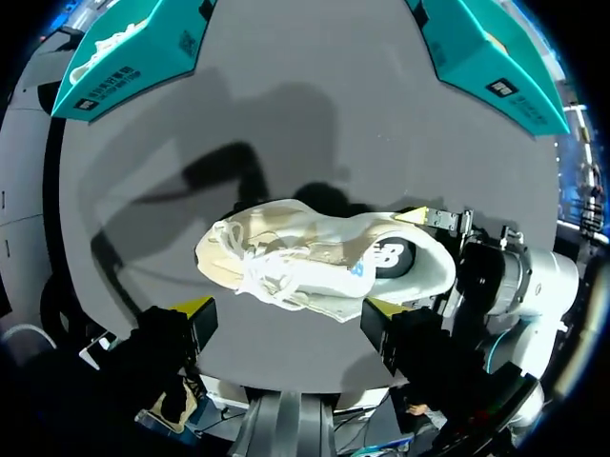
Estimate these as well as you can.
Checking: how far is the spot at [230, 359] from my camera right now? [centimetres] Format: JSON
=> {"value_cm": 31.7}
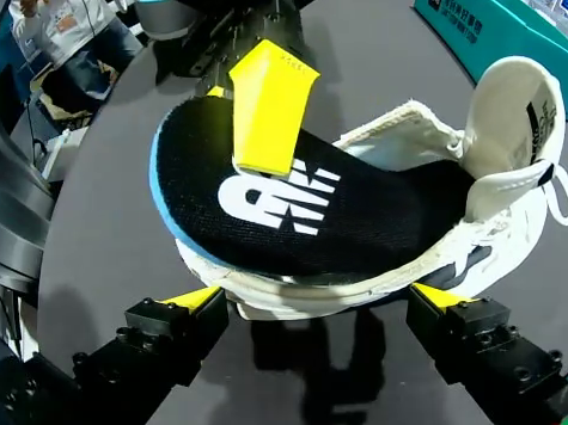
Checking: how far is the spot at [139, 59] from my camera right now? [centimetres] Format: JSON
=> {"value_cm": 37.6}
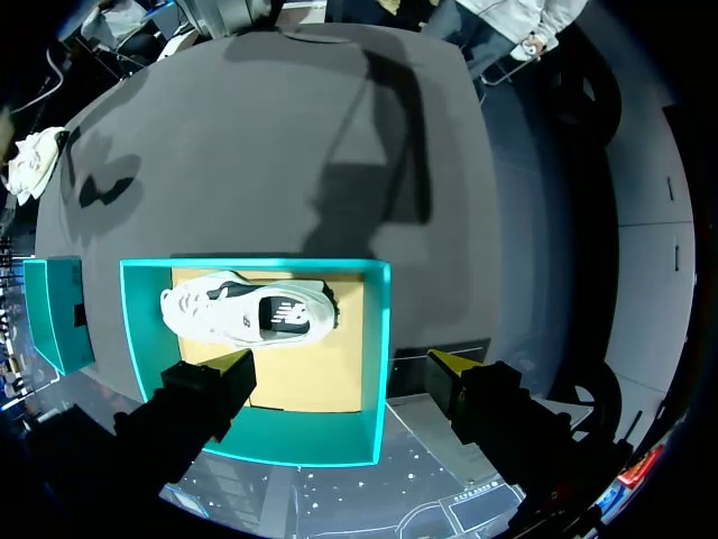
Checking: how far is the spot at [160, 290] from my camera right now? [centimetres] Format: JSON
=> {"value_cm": 32.1}
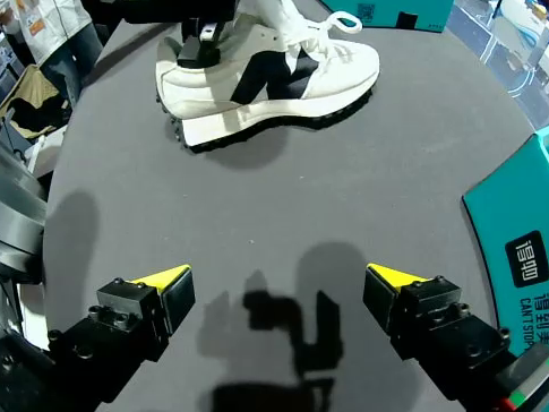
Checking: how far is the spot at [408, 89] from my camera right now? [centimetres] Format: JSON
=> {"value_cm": 30.6}
